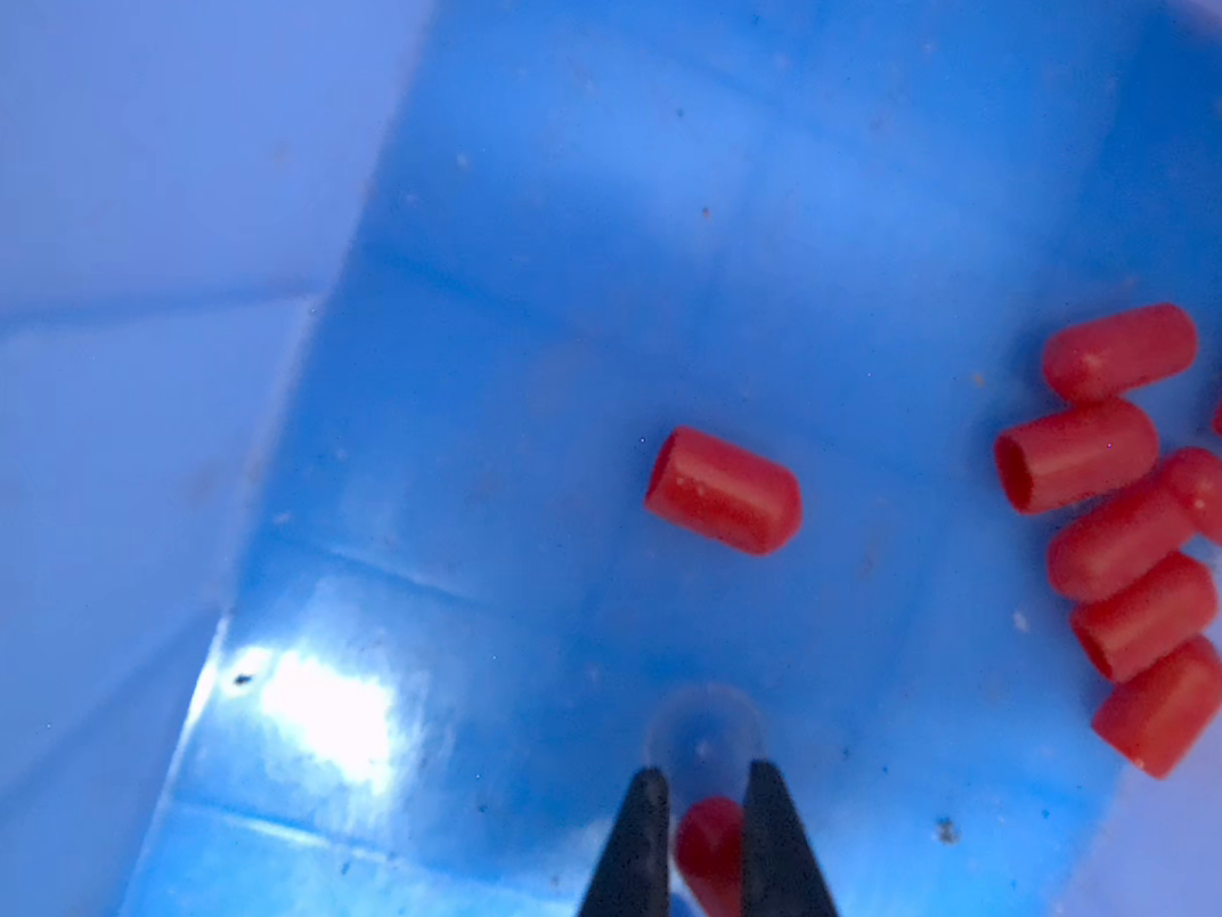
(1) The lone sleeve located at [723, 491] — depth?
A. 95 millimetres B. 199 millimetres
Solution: A
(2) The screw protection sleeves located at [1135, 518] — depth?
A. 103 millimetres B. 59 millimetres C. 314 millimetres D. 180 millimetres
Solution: A
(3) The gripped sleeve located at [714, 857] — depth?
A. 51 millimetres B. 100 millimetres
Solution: B
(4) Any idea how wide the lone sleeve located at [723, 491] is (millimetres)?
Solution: 11 millimetres.
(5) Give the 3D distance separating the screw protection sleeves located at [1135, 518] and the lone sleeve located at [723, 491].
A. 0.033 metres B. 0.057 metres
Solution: B
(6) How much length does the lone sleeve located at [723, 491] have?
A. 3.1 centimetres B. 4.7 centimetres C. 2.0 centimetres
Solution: C
